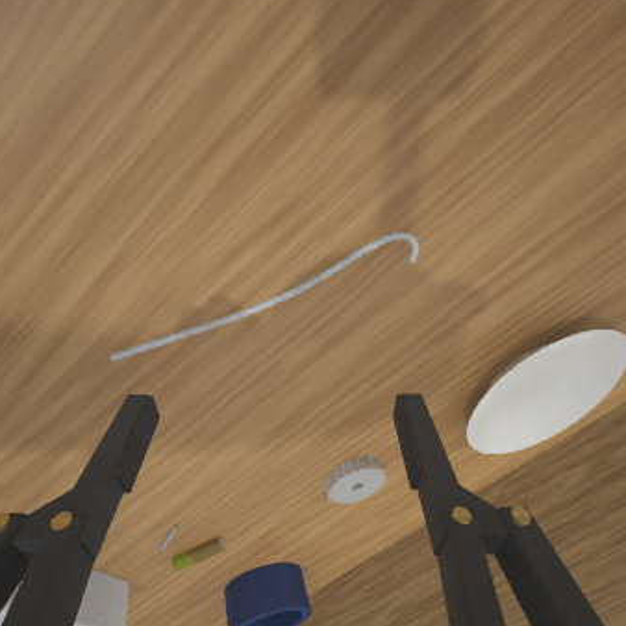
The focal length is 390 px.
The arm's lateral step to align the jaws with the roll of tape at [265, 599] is four centimetres left.
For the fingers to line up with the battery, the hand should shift ten centimetres left.
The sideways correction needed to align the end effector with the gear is five centimetres right.
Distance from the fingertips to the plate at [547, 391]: thirty-three centimetres.
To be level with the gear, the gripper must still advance eleven centimetres.
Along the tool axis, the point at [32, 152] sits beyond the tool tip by seven centimetres.
